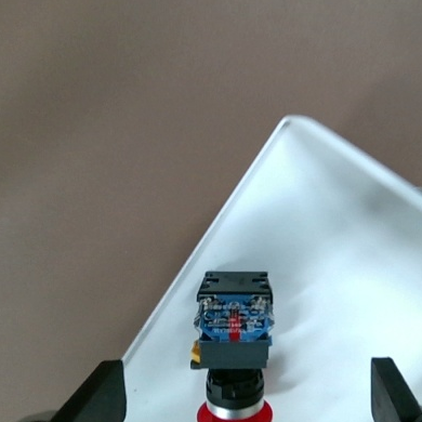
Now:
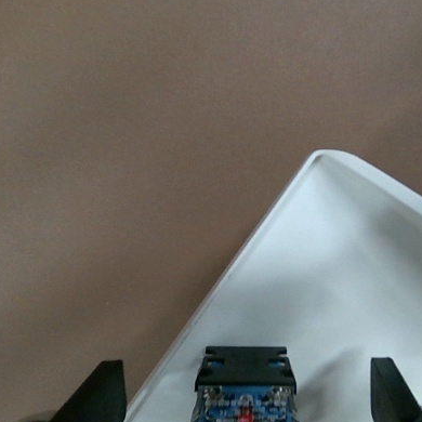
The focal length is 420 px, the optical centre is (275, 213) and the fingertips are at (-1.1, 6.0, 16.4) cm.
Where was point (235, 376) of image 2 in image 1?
[226, 288]
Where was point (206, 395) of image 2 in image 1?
[204, 303]
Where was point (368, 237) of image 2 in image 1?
[330, 187]
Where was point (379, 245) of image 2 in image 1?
[341, 192]
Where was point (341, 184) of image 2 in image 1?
[306, 145]
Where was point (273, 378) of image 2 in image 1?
[254, 289]
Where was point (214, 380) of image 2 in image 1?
[210, 290]
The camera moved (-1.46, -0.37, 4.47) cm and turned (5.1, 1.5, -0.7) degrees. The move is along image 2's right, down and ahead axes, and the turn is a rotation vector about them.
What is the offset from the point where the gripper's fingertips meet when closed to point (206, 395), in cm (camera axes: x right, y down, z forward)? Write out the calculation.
Match in image 1: (204, 303)
Lens distortion: small
Without the rotation = (204, 303) rotated by (-5.1, -1.5, 0.7) degrees = (189, 343)
Parallax in y = 343 - 395 = -52 px
Pixels from centre = 343 - 213 = 130 px
Depth = (focal length * move down - pixels from centre * move ahead) / parallax = (420 * (-0.37) - 130 * 4.47) / (-52) = (-155.4 - 581.1) / (-52) = -736.5 / (-52) = 14.2 cm
Right of the camera = (x - centre x) * depth / focal length = (206 - 275) * 14.2 / 420 = -2.3 cm
Down from the camera = (y - centre y) * depth / focal length = (395 - 213) * 14.2 / 420 = 6.2 cm
Offset = (right, down, depth) - fingertips = (-2.3, 6.2, 14.2) - (-1.1, 6.0, 16.4) = (-1.2, 0.2, -2.2) cm
Between the fingers? yes
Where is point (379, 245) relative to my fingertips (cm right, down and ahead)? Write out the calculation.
Match in image 1: (341, 192)
Lens distortion: small
Without the rotation = (341, 192) rotated by (-5.1, -1.5, 0.7) degrees = (330, 230)
Parallax in x = 330 - 379 = -49 px
Pixels from centre = 330 - 275 = 55 px
Depth = (focal length * move right - pixels from centre * move ahead) / parallax = (420 * (-1.46) - 55 * 4.47) / (-49) = (-613.2 - 245.85) / (-49) = -859.05 / (-49) = 17.5 cm
Right of the camera = (x - centre x) * depth / focal length = (379 - 275) * 17.5 / 420 = 4.3 cm
Down from the camera = (y - centre y) * depth / focal length = (245 - 213) * 17.5 / 420 = 1.3 cm
Offset = (right, down, depth) - fingertips = (4.3, 1.3, 17.5) - (-1.1, 6.0, 16.4) = (5.4, -4.7, 1.1) cm
Between the fingers? no
